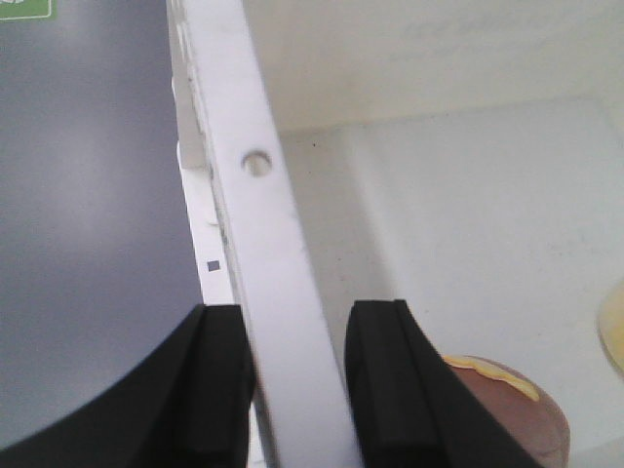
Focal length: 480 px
Question: Compute the depth of pixel (x=294, y=126) in camera coordinates. Measure in inches. Answer in JSON.
Answer: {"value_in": 14}

Question: Guess how far pixel (x=576, y=86) is from the lens. Measure in inches. Answer in JSON.
Answer: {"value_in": 16}

Question: pixel (x=264, y=258) further than 2.4 inches from cam
Answer in JSON.
Answer: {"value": true}

